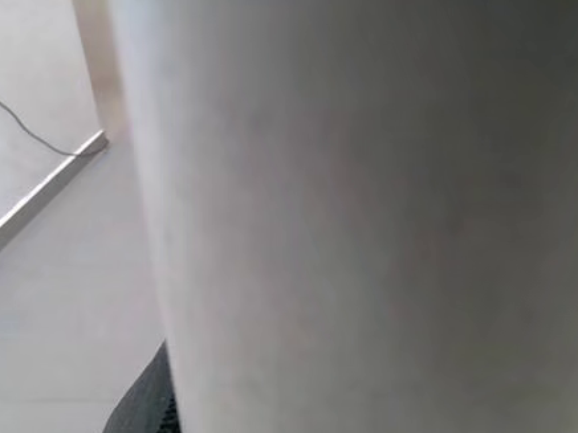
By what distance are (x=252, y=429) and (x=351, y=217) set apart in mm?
28

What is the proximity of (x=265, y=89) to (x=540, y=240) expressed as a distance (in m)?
0.026

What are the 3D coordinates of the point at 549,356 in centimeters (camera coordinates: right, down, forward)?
(2.5, 1.3, 4.9)

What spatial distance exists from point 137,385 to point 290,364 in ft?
0.117

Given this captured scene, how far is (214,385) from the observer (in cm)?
5.8

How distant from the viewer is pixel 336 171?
4.5 cm

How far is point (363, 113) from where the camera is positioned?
4.3 centimetres

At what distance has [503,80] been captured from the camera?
0.040m

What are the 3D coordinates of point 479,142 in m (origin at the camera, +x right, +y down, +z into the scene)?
(0.015, -0.006, 0.042)

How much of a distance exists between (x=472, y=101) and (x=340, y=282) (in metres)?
0.019

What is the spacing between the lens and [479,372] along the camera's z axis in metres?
0.050

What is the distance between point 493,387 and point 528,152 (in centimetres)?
2.3

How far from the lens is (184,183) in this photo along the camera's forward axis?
5.2 centimetres

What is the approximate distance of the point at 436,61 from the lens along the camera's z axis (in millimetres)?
40

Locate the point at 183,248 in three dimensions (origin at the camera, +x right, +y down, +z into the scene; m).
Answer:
(-0.011, 0.003, 0.055)

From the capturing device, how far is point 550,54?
0.039m

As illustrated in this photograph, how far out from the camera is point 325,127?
0.145 feet
